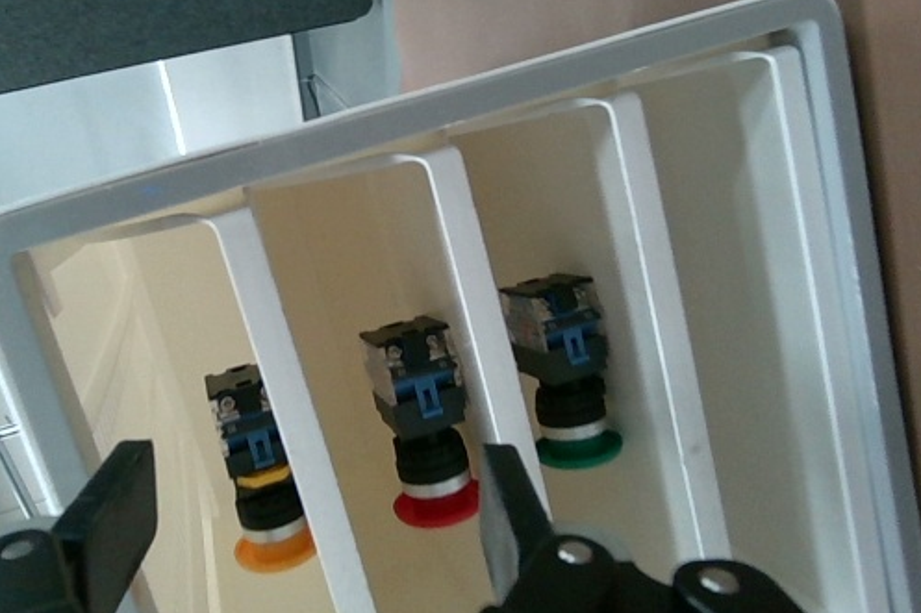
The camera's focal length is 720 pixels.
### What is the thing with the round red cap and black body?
Button

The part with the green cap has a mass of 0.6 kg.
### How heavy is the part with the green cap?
The part with the green cap has a mass of 0.6 kg.

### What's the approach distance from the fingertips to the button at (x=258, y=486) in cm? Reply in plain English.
The approach depth from the fingertips to the button at (x=258, y=486) is about 10.9 centimetres.

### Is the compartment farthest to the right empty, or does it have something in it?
It looks empty

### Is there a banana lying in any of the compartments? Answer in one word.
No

